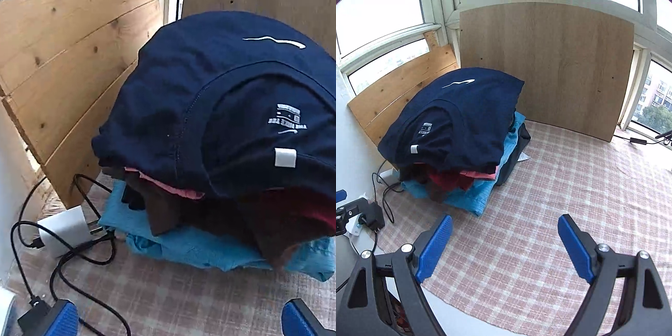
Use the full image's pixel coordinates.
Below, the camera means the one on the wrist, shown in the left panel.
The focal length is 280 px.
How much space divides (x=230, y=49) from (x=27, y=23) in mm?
203

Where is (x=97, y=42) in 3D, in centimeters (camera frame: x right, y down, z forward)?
(-9.7, -17.9, 35.0)

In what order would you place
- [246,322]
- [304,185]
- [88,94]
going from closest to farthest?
[304,185] < [246,322] < [88,94]

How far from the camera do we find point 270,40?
0.258 m

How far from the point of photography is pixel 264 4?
0.426 metres

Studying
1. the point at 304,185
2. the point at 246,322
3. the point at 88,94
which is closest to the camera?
the point at 304,185

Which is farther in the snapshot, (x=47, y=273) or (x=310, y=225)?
(x=47, y=273)

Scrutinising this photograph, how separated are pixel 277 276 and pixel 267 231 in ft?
0.299

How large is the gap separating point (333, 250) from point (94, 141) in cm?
25.8

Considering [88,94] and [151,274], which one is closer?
[151,274]

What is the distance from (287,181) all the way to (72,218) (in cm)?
21.4

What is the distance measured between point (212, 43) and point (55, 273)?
0.292 metres

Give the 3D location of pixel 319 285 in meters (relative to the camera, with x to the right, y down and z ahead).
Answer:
(0.178, 0.130, 0.265)

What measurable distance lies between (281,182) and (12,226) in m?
0.282

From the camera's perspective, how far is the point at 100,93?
374 mm

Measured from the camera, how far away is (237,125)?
204mm

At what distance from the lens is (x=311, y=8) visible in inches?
15.62

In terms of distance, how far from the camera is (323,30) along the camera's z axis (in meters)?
0.411

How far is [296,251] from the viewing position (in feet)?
0.788

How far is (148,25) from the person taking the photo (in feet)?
1.604

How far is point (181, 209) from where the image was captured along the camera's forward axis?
24.6 cm

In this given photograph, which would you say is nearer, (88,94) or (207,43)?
(207,43)

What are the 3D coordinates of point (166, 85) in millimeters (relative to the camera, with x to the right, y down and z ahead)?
(-2, -69, 225)
